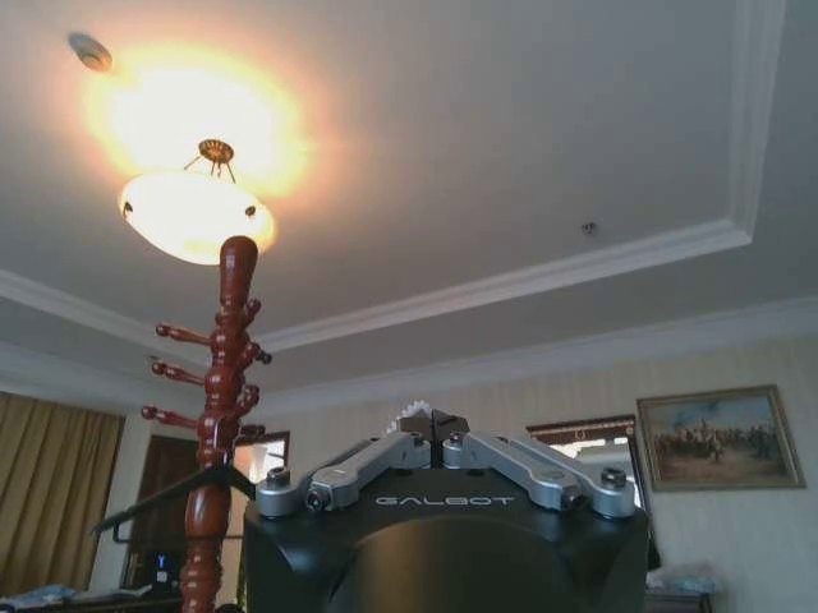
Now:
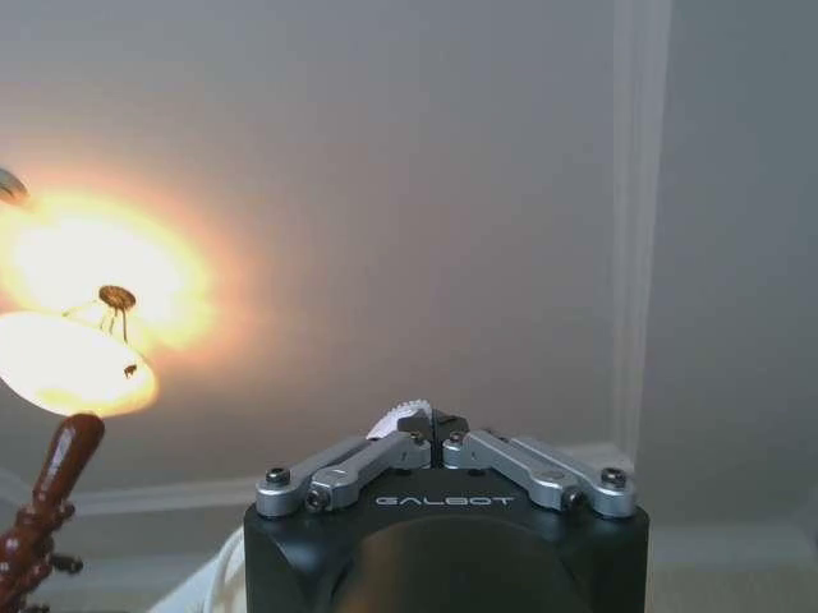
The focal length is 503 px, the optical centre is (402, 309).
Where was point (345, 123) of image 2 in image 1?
out of view
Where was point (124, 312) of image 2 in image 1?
[227, 164]
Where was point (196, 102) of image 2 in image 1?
out of view
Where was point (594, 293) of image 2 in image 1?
[713, 43]
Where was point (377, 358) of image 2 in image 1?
[473, 167]
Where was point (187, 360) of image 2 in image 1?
[292, 204]
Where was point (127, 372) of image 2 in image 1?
[248, 213]
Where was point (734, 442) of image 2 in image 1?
out of view
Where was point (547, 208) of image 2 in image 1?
out of view
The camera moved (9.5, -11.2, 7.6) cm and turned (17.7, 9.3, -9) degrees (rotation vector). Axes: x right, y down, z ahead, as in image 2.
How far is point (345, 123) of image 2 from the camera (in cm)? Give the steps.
In image 1: out of view, so can't triangulate
Depth by eye ≈ 144.4 cm
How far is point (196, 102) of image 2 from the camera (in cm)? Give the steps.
In image 1: out of view, so can't triangulate
Depth by eye ≈ 141.6 cm
